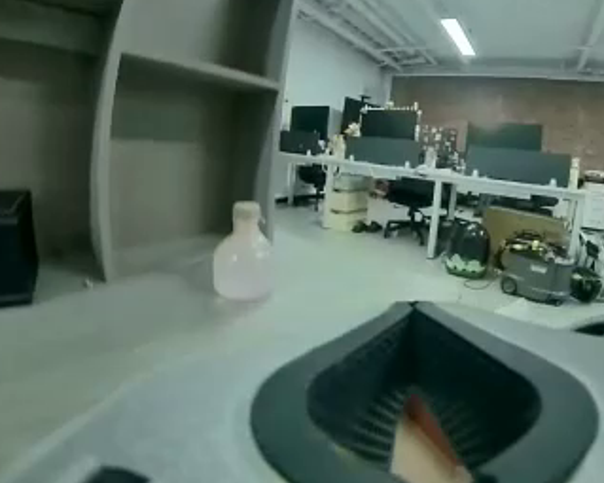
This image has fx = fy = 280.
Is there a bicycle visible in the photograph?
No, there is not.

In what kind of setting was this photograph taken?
An indoor office or workspace.

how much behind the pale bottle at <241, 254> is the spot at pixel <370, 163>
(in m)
2.11

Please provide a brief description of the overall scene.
A dark, open-ended gripper part occupies the foreground, above a pale surface on which a translucent pinkish bottle stands beside grey shelving. In the background, white desks with dark dividers, monitors and office chairs are arranged in front of a brownish wall. Several items of equipment rest on the floor near the desks.

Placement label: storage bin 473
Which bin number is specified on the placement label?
The placement label specifies bin number 473.

